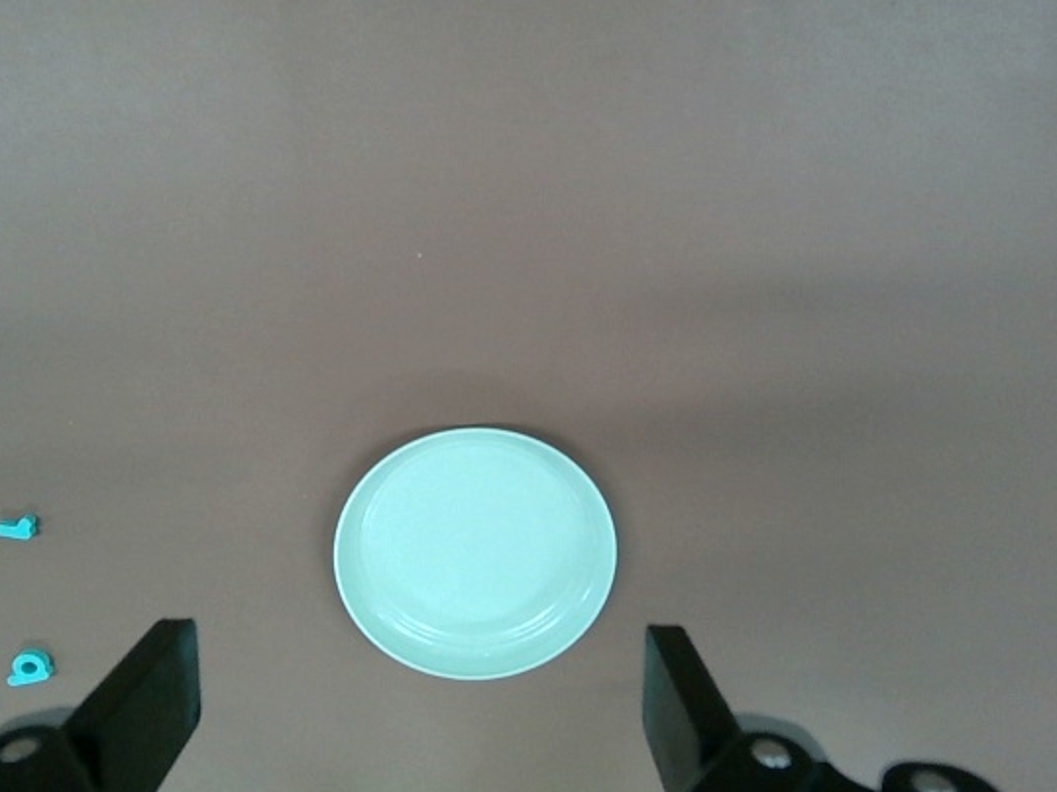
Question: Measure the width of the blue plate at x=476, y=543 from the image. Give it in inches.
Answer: 7.8 in

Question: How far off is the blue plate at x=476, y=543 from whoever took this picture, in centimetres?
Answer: 55.1 cm

